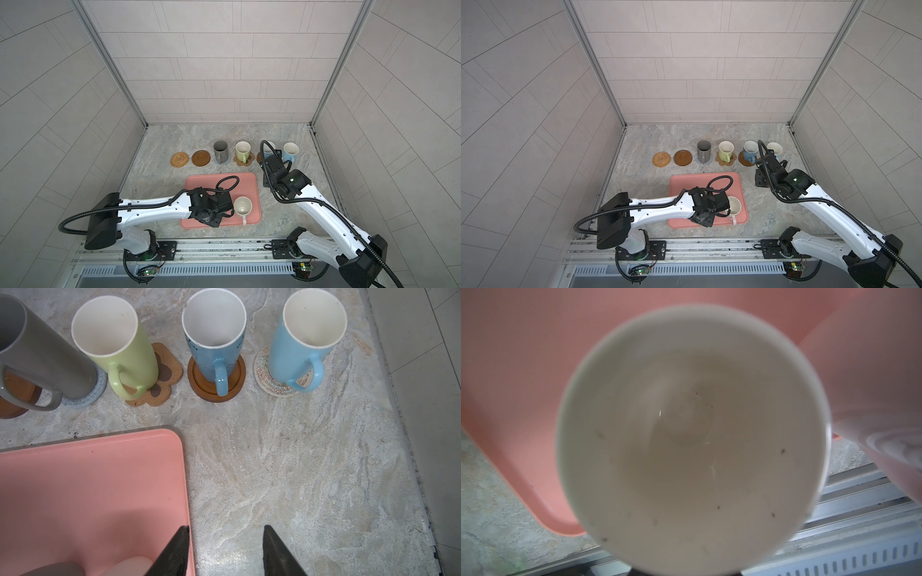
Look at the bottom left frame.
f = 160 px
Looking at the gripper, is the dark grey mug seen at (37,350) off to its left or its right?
left
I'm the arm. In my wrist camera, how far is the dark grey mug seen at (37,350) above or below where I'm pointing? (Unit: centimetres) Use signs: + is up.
9.4
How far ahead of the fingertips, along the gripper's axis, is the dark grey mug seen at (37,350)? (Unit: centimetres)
18.2
